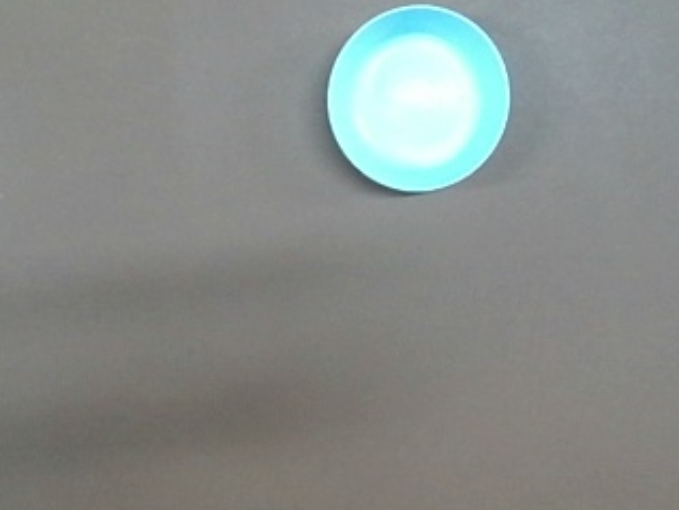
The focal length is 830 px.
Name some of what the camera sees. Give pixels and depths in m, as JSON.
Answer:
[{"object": "blue bowl", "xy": [418, 99], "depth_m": 0.591}]

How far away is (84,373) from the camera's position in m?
0.635

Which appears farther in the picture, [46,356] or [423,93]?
[46,356]

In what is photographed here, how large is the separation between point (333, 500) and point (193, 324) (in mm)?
175

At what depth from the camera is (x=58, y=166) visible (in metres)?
0.614

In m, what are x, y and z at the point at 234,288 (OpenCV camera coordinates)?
(-0.078, 0.025, 0.620)

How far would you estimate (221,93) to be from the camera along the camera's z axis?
0.601 meters

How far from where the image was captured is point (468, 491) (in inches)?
24.87

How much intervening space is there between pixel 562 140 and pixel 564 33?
7.3cm

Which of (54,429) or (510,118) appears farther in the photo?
(54,429)

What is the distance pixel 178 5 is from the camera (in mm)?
595

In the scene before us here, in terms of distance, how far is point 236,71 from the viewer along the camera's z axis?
0.599m

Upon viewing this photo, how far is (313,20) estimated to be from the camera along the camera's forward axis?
0.591 metres

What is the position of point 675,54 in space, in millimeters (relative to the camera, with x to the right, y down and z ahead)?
(234, -139, 581)

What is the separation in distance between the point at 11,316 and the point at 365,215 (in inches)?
11.03

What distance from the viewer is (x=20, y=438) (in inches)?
25.39

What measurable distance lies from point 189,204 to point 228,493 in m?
0.227
